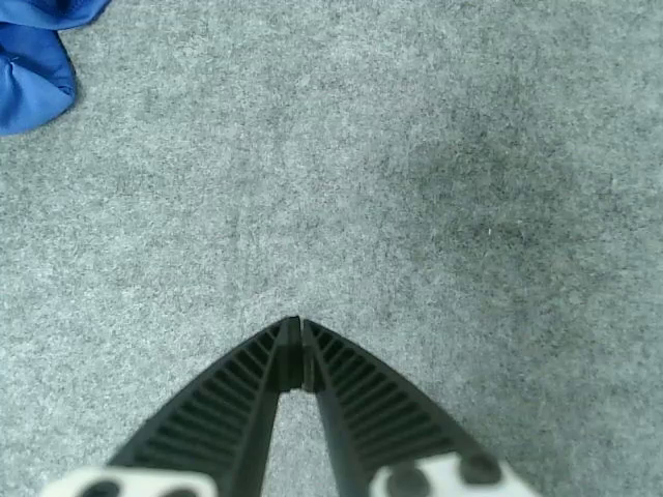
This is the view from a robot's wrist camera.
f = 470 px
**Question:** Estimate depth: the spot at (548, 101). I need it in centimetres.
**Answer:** 23.2

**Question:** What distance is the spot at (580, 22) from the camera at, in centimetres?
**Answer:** 22.4

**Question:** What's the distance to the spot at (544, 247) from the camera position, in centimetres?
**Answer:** 24.2

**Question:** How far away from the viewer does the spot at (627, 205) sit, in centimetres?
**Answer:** 23.8

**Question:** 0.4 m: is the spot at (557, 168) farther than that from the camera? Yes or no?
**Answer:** no

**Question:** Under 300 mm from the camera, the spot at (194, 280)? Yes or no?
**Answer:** yes

